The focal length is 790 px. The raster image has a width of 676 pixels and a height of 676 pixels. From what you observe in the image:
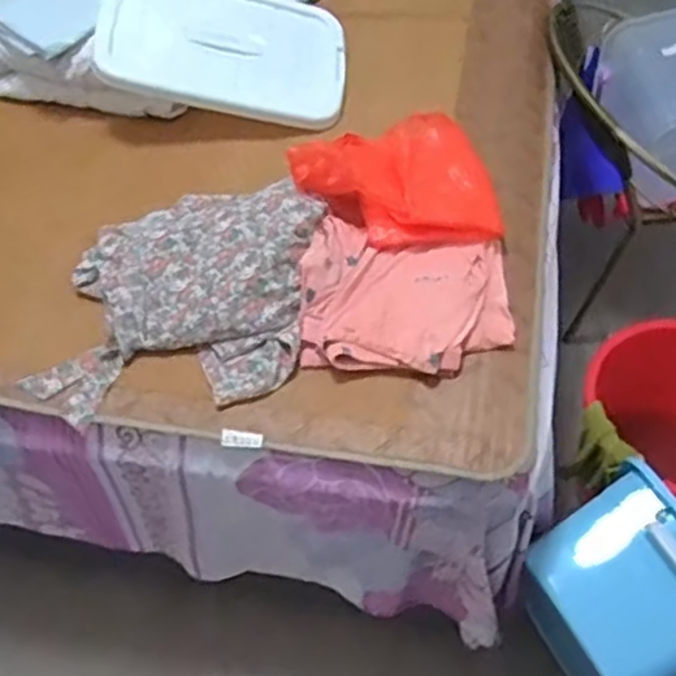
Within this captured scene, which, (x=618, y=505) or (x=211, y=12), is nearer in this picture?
(x=618, y=505)

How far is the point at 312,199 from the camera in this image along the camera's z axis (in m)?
1.037

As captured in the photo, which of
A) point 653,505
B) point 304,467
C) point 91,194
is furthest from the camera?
point 91,194

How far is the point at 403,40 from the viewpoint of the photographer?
1387mm

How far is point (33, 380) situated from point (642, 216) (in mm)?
1024

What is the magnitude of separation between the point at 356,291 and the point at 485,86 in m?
0.531

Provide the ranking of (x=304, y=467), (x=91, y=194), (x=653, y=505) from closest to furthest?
(x=304, y=467) < (x=653, y=505) < (x=91, y=194)

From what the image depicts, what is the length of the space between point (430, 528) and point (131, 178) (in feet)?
2.245

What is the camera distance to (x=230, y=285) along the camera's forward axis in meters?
0.991

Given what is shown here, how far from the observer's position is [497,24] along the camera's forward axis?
1.399 metres

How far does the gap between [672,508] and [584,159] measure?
749 millimetres

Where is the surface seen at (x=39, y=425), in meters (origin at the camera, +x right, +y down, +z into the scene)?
(-0.363, 0.107, 0.963)

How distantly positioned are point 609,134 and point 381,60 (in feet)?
1.367

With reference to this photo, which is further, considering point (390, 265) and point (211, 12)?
point (211, 12)

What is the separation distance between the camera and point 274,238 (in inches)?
39.74

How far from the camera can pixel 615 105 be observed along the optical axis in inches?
55.87

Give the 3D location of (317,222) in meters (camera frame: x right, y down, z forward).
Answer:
(-0.027, -0.152, 1.037)

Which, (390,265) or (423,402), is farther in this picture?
(390,265)

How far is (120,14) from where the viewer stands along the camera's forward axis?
1.208 m

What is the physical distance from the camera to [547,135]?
4.072 ft

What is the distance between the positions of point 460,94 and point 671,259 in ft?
2.191

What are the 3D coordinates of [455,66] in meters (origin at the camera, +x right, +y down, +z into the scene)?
(0.202, -0.465, 1.340)

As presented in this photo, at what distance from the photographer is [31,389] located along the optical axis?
972 millimetres
